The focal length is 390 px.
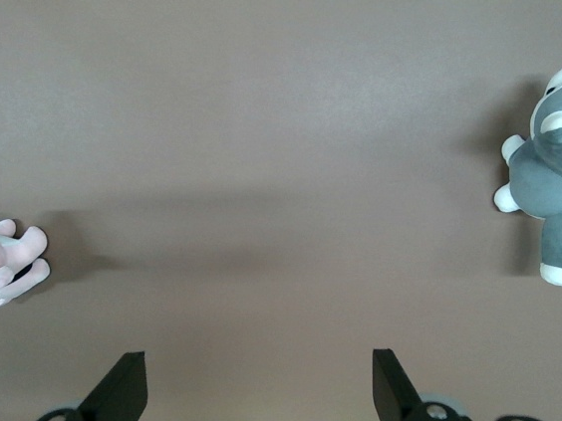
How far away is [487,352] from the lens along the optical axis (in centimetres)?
61.6

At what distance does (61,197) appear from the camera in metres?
0.620

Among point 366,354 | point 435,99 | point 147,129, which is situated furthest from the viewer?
point 366,354

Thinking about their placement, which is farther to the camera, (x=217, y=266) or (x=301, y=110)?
(x=217, y=266)

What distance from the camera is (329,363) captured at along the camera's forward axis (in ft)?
2.102

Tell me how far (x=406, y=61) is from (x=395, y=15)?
0.064 metres

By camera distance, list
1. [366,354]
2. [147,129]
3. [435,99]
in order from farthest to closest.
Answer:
[366,354] → [147,129] → [435,99]

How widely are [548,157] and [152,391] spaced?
701 millimetres

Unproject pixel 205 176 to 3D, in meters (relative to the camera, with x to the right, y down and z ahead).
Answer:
(-0.116, -0.052, 0.597)

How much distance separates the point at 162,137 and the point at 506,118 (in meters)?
0.507

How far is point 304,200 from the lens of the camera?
1.949 ft

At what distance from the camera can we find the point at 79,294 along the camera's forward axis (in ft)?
2.131

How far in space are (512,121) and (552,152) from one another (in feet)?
0.438

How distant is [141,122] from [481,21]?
50.9 centimetres

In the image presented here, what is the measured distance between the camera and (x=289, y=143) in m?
0.579

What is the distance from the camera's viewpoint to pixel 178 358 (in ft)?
2.163

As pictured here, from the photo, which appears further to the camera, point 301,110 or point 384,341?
point 384,341

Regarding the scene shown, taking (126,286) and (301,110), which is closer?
(301,110)

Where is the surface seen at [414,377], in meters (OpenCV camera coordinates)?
(0.222, 0.280, 0.634)

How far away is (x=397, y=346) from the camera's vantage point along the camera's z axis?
62.7 cm

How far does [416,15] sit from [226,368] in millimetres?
624

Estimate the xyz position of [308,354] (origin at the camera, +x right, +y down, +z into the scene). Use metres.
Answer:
(0.046, 0.242, 0.640)

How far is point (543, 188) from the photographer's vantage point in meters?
0.483
